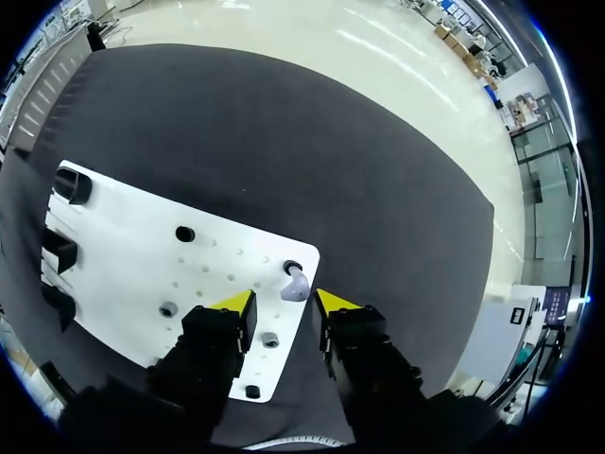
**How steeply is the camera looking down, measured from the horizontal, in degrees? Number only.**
74

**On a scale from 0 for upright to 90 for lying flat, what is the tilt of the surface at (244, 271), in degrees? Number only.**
89

